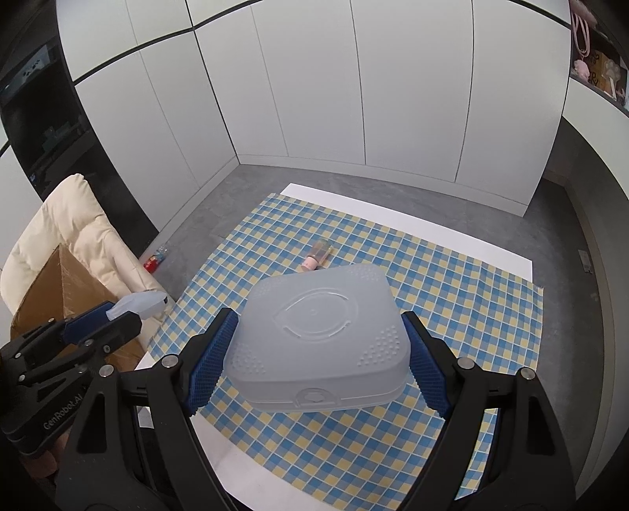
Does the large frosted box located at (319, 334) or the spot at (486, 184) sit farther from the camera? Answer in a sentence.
The spot at (486, 184) is the more distant one.
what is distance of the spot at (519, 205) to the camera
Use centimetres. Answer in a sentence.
That's 88.2 centimeters.
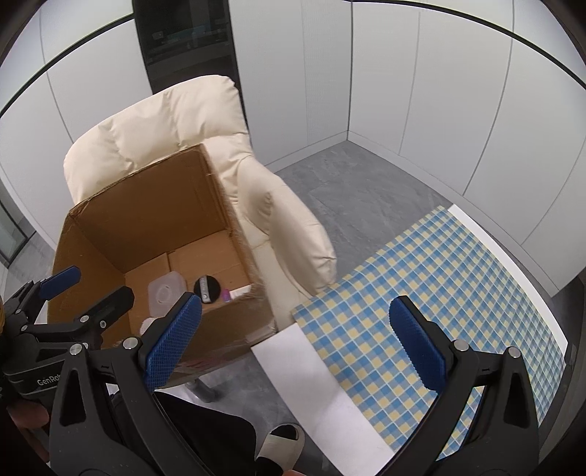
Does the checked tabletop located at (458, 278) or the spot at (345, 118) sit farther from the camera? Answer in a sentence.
The spot at (345, 118) is the more distant one.
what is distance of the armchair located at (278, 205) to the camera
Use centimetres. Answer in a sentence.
That's 37.9 centimeters.
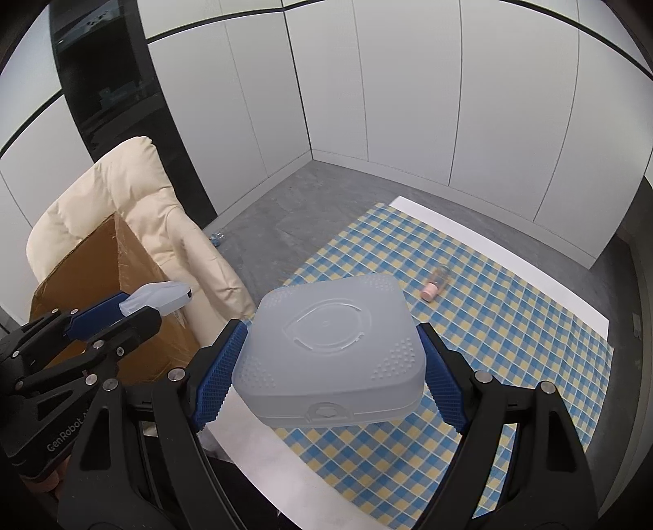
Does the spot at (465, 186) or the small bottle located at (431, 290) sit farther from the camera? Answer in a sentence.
The spot at (465, 186) is the more distant one.
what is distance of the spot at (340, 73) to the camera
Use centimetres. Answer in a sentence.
That's 100.4 centimeters.
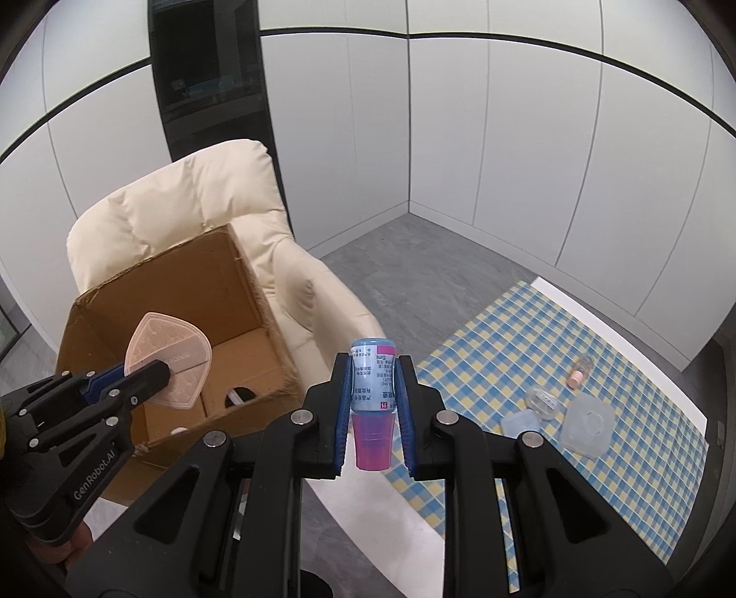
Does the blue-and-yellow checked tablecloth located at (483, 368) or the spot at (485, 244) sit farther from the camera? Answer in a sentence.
The spot at (485, 244) is the more distant one.
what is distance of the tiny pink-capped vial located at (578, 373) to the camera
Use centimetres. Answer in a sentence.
That's 31.9 centimeters.
